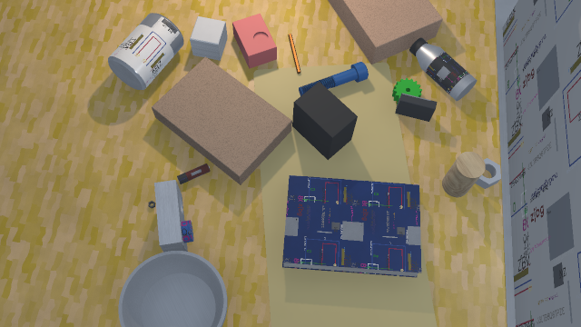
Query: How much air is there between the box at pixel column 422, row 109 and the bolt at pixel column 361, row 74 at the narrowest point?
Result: 65 mm
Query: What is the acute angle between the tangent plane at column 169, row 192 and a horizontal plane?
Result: 0°
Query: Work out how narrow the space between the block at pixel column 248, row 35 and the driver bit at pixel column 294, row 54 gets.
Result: 28 mm
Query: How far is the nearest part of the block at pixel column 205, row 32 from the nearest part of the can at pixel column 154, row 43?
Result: 12 mm
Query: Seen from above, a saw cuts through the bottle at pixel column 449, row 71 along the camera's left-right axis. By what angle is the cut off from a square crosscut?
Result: 43°
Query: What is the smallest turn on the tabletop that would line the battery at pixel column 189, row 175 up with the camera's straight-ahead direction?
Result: 60°
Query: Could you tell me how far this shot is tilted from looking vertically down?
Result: 24°
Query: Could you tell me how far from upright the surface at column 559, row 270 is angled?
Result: 0°
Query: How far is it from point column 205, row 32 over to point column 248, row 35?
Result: 71 mm
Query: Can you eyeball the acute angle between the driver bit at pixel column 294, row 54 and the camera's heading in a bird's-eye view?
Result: 15°
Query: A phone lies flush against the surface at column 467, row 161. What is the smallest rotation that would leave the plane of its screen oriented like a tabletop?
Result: 0°
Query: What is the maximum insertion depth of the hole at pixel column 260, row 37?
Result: 4 mm
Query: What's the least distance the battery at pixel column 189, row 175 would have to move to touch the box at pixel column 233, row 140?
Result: 8 mm
